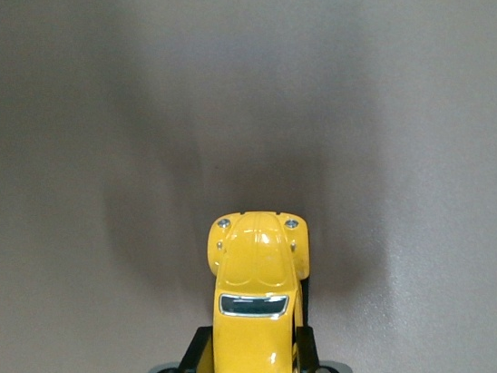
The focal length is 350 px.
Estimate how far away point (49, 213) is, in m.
0.182
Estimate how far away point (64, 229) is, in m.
0.182
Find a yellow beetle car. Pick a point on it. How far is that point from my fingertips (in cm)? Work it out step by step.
Where the fingertips would meet: pixel (255, 343), depth ~ 16.4 cm
Yellow beetle car: pixel (257, 248), depth ~ 14.7 cm
Forward = object depth - fingertip depth = 14.7 - 16.4 = -1.7 cm
Right of the fingertips ~ 0.2 cm
Down from the fingertips ~ -4.6 cm
Distance = sqrt(forward**2 + right**2 + down**2) = sqrt((-1.7)**2 + 0.2**2 + (-4.6)**2) = 4.9 cm
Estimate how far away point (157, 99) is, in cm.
16.8
